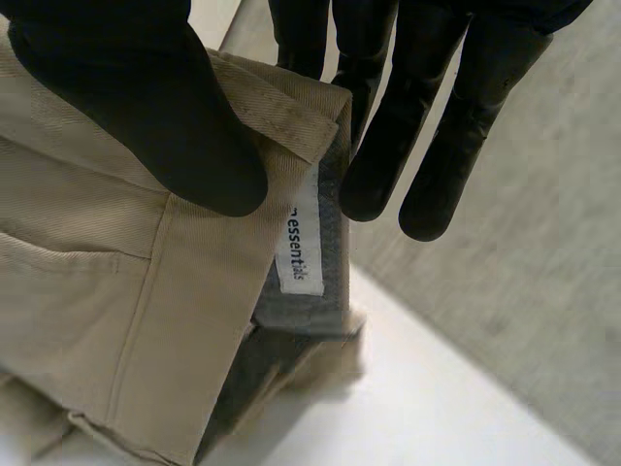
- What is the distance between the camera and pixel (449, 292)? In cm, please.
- About 62.6 cm
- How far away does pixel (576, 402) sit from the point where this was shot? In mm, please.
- About 541 mm
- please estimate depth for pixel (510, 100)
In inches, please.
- About 22.8 in
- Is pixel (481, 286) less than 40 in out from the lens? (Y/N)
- Y
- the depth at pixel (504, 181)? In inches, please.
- About 23.0 in
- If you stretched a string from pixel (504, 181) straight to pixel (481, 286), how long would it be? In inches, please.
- About 6.6 in
